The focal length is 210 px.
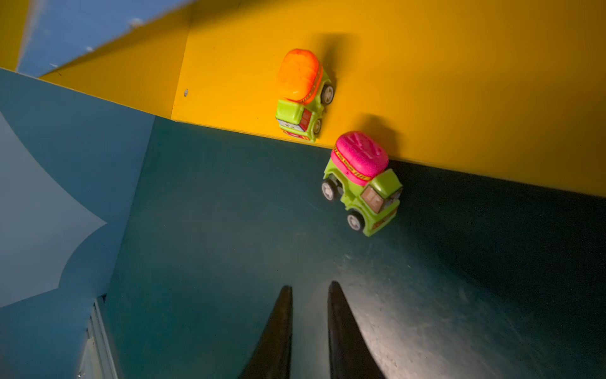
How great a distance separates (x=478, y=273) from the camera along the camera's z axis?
0.108m

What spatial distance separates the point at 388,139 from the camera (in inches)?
5.16

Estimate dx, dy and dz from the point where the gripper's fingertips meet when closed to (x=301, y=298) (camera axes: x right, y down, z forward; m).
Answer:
(-0.002, 0.036, 0.068)

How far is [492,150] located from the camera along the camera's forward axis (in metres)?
0.103

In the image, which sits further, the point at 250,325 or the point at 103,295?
the point at 103,295

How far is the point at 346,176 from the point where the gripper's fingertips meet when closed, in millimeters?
61

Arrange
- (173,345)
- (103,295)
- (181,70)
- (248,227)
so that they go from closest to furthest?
(248,227) < (173,345) < (181,70) < (103,295)

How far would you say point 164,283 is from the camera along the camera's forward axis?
28.4 centimetres

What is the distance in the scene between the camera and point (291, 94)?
0.136 m

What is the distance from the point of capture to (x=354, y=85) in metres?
0.146

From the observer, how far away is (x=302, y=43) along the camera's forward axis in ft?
0.570

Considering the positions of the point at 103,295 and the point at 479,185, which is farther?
the point at 103,295

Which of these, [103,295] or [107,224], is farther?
[103,295]

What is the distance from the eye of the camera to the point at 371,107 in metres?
0.139

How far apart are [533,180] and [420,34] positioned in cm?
9.1

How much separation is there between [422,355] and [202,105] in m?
0.292

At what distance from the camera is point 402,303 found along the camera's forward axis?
0.125 m

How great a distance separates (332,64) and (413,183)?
0.097m

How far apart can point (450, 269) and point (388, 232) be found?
0.035 meters

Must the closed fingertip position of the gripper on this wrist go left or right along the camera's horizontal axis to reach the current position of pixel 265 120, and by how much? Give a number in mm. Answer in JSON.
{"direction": "left", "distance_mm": 35}

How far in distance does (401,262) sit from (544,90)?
102 millimetres

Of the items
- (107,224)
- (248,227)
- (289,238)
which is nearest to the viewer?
(289,238)

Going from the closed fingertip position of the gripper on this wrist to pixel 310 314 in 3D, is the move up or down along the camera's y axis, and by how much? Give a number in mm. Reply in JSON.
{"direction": "down", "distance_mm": 44}

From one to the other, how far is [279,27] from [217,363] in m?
0.303

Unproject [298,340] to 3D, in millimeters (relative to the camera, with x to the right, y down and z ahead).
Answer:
(-3, 115, 161)

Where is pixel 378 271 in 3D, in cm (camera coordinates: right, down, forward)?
(4.8, 5.5, 13.5)

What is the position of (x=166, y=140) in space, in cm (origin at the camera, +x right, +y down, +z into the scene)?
(-21.0, -5.4, 32.5)
